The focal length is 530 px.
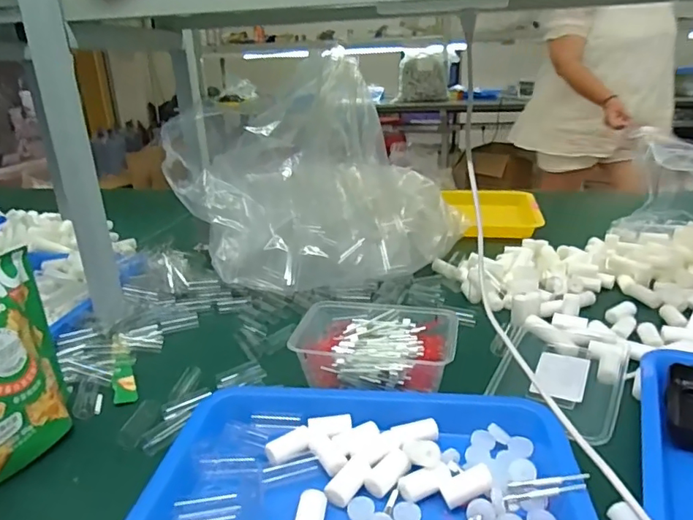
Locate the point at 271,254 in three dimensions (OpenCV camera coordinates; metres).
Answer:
(-0.106, -0.008, 0.746)

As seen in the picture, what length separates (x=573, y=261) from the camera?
78.3cm

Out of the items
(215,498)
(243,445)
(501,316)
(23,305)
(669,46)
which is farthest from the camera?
(669,46)

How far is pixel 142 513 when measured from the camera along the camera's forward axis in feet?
1.264

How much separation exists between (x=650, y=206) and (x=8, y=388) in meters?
1.050

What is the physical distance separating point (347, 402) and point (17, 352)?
0.306 meters

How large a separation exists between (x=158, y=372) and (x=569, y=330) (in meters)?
0.488

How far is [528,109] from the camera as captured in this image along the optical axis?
213.0 centimetres

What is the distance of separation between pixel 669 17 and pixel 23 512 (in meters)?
2.058

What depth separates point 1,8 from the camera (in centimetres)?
83.5

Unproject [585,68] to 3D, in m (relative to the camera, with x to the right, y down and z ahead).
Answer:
(0.799, -0.641, 1.756)

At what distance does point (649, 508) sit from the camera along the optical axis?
1.207ft

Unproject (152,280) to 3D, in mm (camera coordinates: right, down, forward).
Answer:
(-295, 31, 800)

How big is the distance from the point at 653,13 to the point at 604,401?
5.472ft

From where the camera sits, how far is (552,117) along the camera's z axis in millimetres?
2079

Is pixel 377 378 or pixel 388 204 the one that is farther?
pixel 388 204

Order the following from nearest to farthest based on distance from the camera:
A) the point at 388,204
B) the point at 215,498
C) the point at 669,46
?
1. the point at 215,498
2. the point at 388,204
3. the point at 669,46

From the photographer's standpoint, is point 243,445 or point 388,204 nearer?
point 243,445

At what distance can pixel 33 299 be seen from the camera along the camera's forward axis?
1.742 ft

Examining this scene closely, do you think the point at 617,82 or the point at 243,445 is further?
the point at 617,82

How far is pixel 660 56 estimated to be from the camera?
5.778ft

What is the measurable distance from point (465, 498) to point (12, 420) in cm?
39.2

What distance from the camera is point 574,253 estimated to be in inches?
32.24
